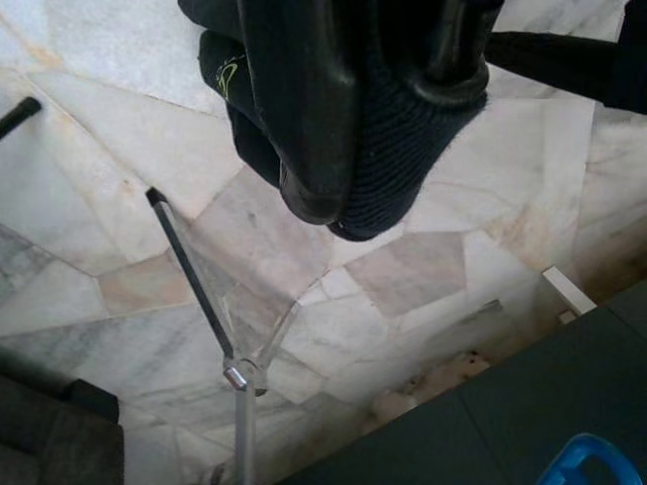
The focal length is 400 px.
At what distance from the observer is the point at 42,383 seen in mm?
962

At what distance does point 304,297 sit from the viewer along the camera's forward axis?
3.256 feet

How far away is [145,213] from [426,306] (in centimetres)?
74.1

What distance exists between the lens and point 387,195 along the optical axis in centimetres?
7.0

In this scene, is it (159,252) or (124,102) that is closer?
(124,102)

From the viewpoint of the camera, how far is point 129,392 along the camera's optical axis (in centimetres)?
104.8

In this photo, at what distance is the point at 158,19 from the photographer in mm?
598

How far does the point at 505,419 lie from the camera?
0.855 meters

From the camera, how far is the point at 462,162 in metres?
0.866

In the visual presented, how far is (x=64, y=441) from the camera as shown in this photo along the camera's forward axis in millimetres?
841

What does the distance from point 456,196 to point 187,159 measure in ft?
1.887

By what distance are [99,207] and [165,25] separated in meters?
0.344

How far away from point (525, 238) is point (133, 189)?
36.03 inches

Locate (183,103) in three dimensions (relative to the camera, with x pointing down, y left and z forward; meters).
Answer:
(-0.245, 0.234, 0.672)

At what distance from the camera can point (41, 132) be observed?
2.136 feet

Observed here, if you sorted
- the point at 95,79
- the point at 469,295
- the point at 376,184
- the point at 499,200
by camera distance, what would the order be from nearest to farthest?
1. the point at 376,184
2. the point at 95,79
3. the point at 499,200
4. the point at 469,295

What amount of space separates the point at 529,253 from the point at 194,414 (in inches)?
40.57

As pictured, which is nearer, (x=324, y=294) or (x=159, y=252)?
(x=159, y=252)

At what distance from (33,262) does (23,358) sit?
0.276 m

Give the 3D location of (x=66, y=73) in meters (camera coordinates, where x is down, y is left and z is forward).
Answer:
(-0.270, 0.392, 0.611)

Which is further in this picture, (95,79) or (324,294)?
(324,294)

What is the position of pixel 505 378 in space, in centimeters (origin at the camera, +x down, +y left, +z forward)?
(28.3, -40.2, 90.0)

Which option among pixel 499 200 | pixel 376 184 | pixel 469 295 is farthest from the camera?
pixel 469 295
